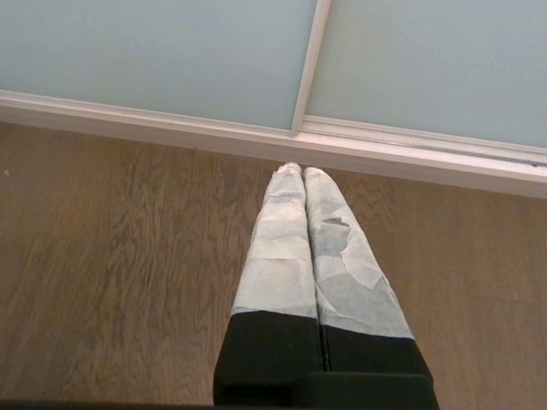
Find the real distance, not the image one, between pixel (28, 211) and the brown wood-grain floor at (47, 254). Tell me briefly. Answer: Looks like 9.8 centimeters.
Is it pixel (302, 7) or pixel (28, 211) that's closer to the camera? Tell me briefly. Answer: Should be pixel (302, 7).
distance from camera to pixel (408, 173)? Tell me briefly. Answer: Around 81.4 centimeters.
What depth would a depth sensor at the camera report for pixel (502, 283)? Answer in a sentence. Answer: I'd say 76.0 centimeters.
